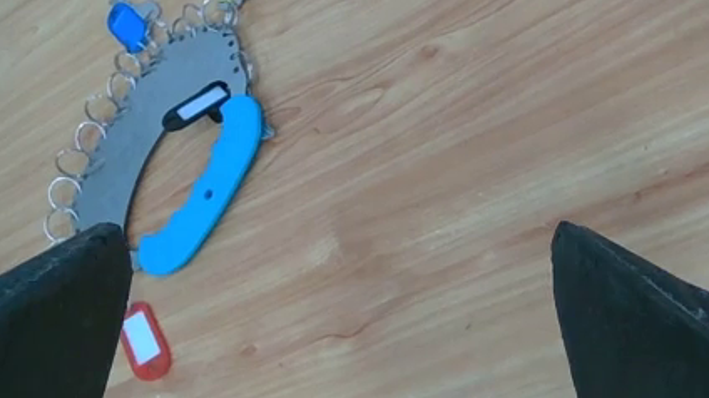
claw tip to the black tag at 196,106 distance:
29cm
